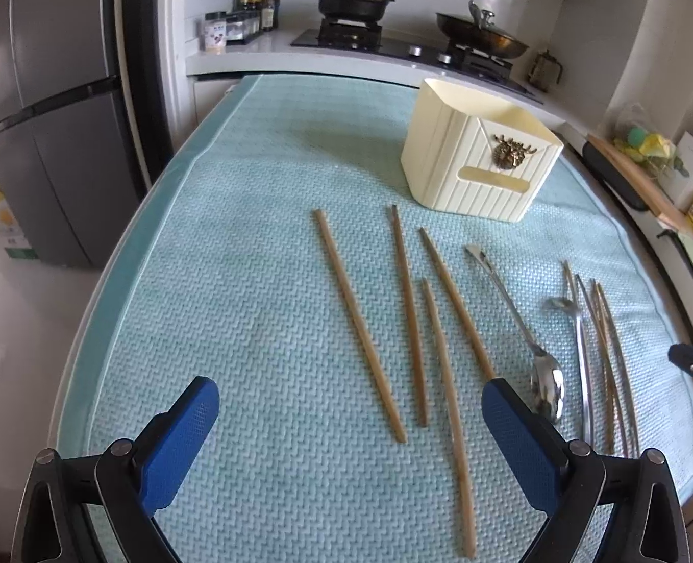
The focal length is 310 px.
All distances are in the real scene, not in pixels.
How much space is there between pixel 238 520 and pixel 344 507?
0.067 metres

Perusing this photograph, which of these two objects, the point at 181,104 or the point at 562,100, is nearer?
the point at 181,104

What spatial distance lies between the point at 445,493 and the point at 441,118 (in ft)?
1.053

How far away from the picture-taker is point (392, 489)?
16.7 centimetres

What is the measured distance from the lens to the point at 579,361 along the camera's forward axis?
0.244 meters

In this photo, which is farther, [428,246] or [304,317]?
[428,246]

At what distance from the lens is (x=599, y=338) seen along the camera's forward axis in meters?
0.263

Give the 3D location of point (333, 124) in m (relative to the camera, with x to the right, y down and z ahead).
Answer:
(-0.021, -0.248, 0.456)

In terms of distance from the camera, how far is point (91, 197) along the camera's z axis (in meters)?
0.759

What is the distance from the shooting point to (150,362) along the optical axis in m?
0.197

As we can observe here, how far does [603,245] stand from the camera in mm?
389

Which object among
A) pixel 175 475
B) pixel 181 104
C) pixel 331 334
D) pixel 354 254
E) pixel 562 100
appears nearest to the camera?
pixel 175 475

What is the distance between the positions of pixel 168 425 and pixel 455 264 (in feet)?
0.937

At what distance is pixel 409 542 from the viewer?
5.67 inches

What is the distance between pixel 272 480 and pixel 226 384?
0.241ft

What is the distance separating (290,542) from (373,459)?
0.078 meters

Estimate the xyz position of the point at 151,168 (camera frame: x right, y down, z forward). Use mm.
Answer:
(-542, -317, 716)

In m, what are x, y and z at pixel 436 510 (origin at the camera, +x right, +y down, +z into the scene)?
(0.058, 0.148, 0.159)

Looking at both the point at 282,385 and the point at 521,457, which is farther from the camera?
the point at 282,385

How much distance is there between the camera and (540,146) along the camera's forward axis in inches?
10.56

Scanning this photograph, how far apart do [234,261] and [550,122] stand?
2.914 feet

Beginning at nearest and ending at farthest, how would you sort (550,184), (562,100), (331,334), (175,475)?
(175,475), (331,334), (550,184), (562,100)

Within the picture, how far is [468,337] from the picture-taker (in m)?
0.249
